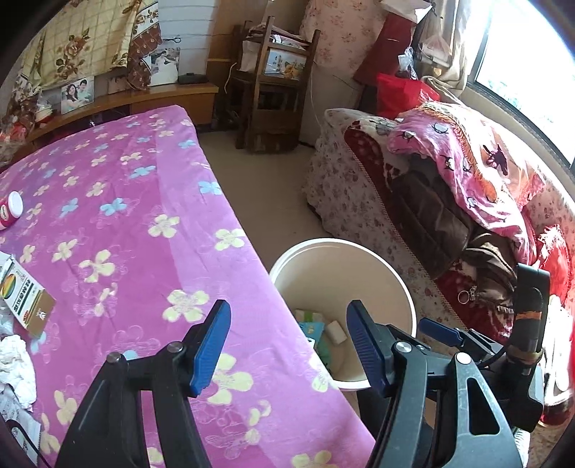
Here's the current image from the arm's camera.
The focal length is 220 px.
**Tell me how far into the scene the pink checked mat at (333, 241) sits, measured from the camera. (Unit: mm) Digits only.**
not visible

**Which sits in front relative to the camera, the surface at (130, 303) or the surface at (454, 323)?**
surface at (130, 303)

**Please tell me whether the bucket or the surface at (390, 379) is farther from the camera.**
bucket

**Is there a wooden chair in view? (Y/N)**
Y

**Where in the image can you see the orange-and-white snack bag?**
no orange-and-white snack bag in this image

